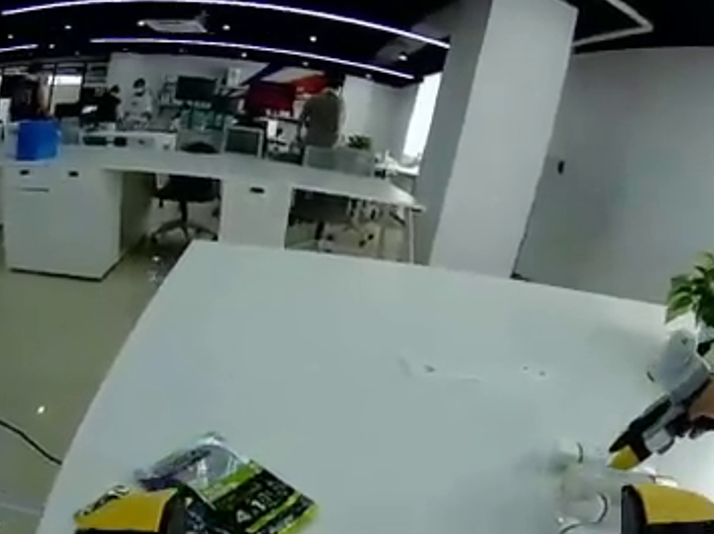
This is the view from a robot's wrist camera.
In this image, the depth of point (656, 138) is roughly 245.7 centimeters.
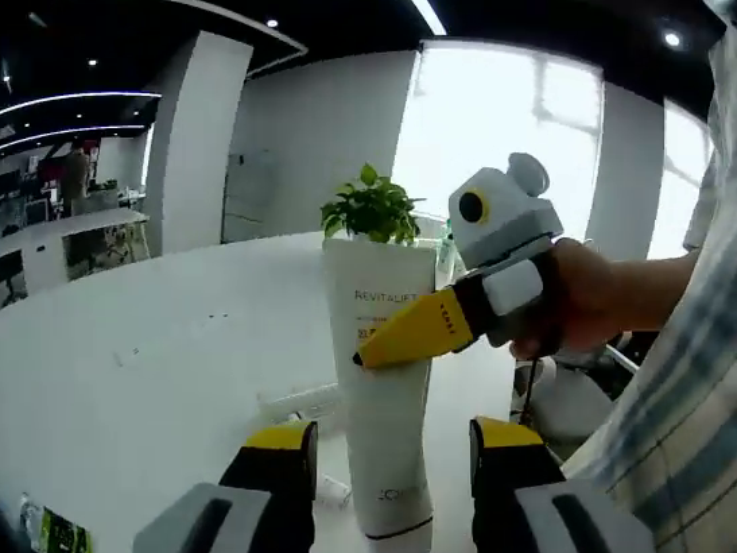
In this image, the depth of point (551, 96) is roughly 168.0 centimeters.
